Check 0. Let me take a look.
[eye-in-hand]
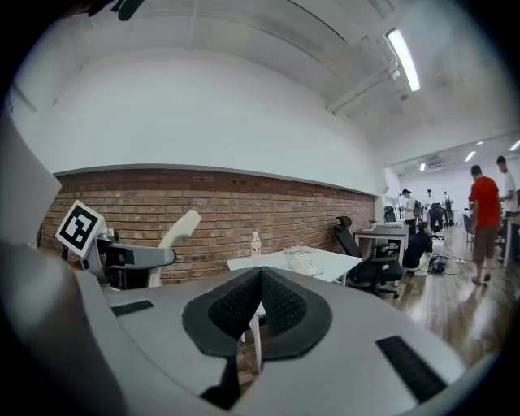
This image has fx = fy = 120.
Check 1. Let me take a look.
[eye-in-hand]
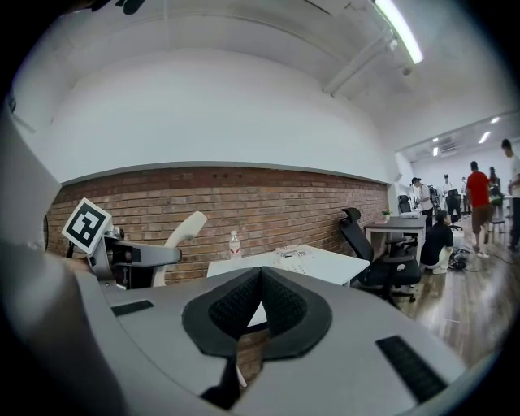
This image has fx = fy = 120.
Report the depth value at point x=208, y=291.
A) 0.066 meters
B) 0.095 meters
A
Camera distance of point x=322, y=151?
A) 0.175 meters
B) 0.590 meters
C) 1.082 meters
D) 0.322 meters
C
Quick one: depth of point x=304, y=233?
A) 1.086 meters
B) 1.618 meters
A
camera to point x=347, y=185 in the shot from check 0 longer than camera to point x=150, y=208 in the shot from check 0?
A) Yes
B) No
A
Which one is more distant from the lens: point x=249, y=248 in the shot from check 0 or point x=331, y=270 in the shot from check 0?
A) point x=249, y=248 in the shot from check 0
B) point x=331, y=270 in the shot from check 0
A
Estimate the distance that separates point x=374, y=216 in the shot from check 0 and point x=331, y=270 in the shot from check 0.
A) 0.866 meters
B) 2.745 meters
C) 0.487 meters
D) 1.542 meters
B
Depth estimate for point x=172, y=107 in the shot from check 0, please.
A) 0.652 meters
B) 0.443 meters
A
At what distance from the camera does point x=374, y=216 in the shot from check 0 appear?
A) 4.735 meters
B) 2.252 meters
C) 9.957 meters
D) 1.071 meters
B
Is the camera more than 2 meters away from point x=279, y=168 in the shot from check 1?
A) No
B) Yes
A
